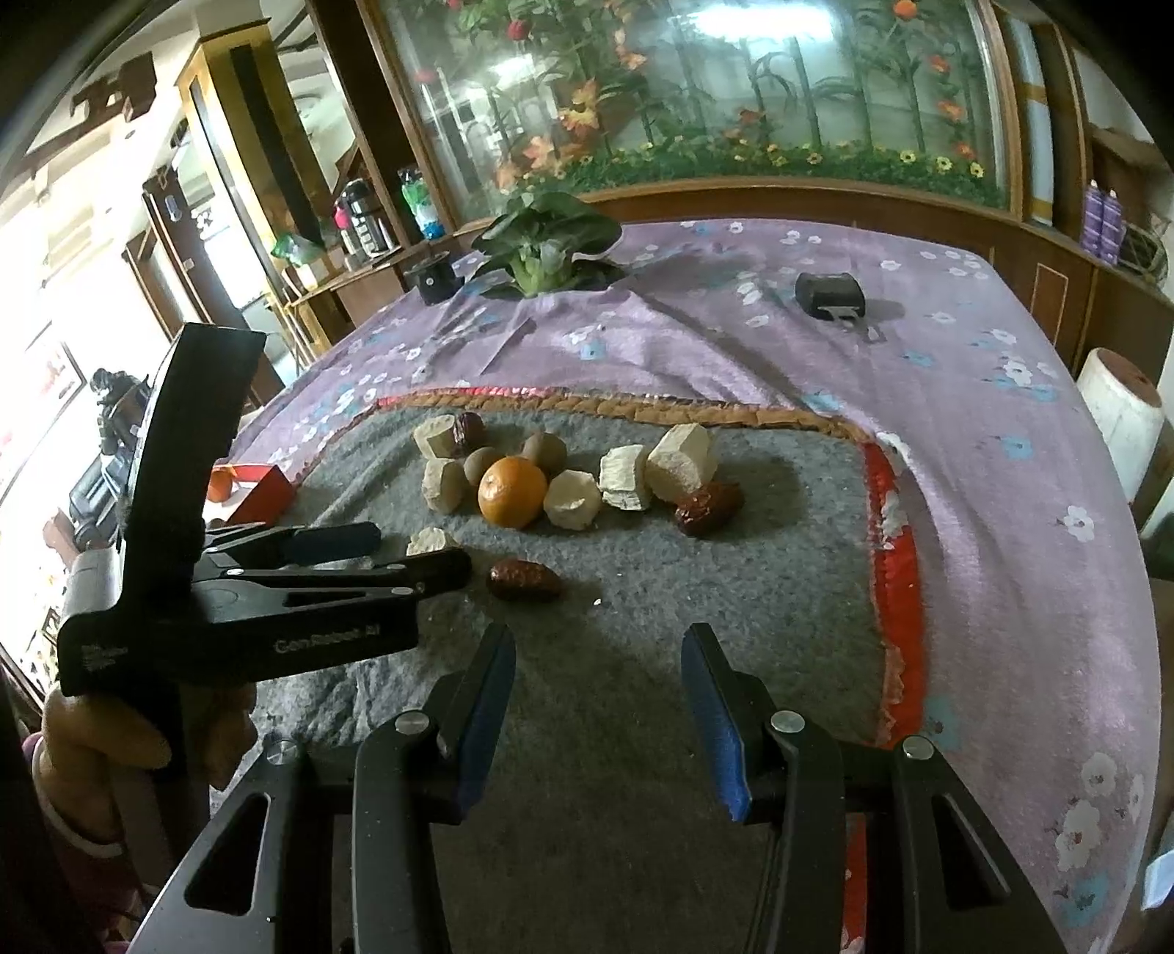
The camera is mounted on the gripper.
the orange at (511,492) span across = 3.1 cm
the orange at (511,492) depth value = 20.1 cm
